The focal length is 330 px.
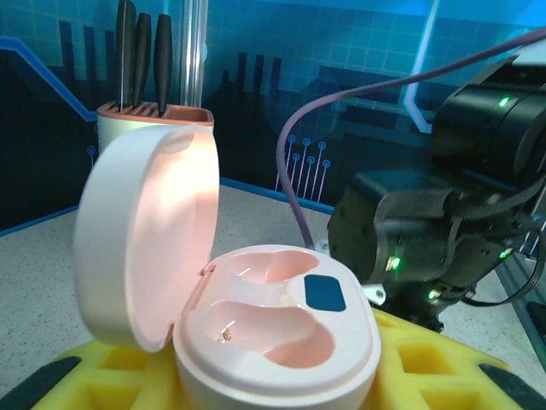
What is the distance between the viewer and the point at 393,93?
0.673m

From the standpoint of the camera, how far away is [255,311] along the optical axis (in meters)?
0.065

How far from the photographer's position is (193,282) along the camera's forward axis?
0.259 ft

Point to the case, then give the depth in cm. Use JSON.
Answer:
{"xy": [281, 333], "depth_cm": 6.2}

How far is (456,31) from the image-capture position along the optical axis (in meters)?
0.604

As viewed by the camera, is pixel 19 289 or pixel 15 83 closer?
pixel 19 289

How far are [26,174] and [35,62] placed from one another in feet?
0.557

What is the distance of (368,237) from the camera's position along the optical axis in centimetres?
19.1

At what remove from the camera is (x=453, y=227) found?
0.197 m

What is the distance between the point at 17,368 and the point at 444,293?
14.18 inches

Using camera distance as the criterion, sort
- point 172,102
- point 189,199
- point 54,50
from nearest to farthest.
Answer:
point 189,199
point 54,50
point 172,102

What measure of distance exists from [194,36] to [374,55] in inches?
16.12

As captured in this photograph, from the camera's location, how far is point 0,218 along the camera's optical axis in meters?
0.498

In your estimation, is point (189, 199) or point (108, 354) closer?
point (108, 354)

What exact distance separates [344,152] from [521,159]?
0.570m

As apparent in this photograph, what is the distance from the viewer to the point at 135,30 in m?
0.412

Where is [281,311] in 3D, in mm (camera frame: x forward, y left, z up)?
(64, -2, -21)

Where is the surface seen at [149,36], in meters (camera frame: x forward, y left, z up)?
(0.435, 0.163, 0.222)
